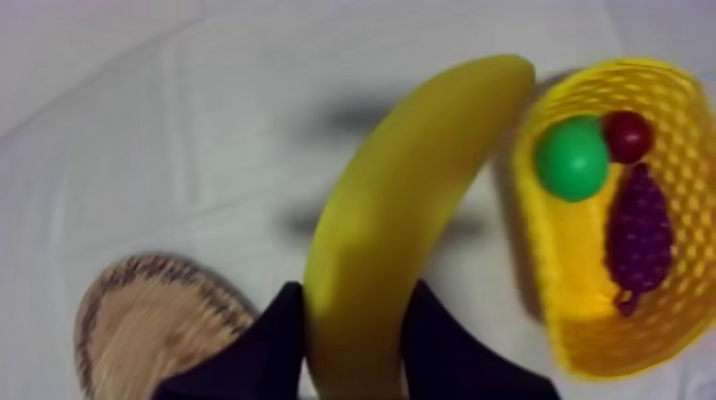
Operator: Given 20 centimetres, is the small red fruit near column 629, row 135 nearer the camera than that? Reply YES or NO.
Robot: NO
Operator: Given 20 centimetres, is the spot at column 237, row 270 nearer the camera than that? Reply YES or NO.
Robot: NO
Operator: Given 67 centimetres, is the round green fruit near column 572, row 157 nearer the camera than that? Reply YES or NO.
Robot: YES
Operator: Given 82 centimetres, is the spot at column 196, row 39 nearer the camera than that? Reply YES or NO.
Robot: YES
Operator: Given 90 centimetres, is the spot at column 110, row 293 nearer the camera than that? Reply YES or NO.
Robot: YES
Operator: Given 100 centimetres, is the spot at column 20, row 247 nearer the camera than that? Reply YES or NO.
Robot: YES
